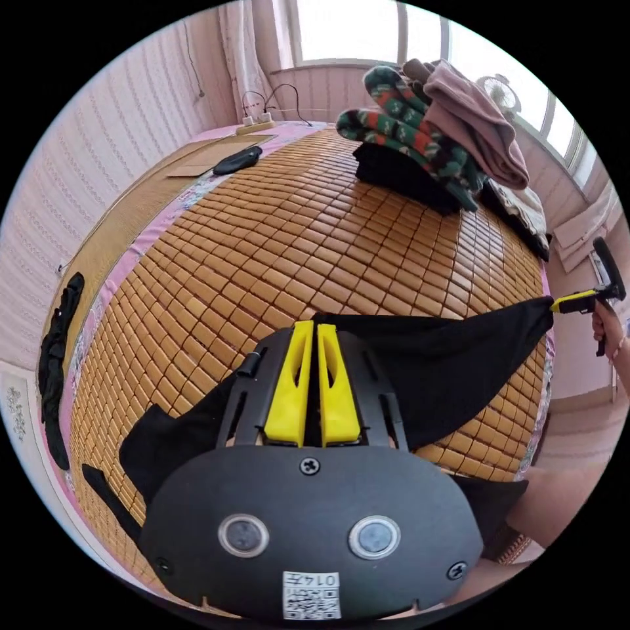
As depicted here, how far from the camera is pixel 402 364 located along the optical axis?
8.17 inches

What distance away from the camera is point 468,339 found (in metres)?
0.201

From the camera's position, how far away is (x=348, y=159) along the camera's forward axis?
0.382 meters

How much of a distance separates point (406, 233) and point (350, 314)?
18.9 centimetres

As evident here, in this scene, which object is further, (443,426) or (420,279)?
(420,279)

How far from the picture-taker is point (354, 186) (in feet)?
1.071

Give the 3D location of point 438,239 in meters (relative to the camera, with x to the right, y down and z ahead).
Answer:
(0.220, -0.149, 0.273)

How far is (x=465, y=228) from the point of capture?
286mm

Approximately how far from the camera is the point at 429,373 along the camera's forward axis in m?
0.194

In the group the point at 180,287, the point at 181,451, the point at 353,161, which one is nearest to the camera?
the point at 181,451

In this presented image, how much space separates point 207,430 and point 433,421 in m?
0.270

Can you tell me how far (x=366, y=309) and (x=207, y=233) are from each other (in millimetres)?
321

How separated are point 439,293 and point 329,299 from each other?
0.540ft

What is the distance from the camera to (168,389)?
0.656ft

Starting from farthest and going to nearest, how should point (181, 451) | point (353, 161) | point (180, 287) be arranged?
point (353, 161)
point (180, 287)
point (181, 451)

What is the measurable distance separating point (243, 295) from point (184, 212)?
1.112ft

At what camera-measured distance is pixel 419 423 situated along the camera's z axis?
173mm

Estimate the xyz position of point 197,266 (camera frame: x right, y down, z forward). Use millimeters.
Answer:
(-206, -95, 269)

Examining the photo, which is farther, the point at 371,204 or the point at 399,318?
the point at 371,204

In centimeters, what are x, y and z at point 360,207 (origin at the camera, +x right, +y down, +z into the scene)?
(8.1, -21.2, 30.1)

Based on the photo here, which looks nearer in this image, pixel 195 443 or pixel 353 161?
pixel 195 443

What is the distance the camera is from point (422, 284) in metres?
0.243

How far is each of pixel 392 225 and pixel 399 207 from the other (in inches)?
2.66
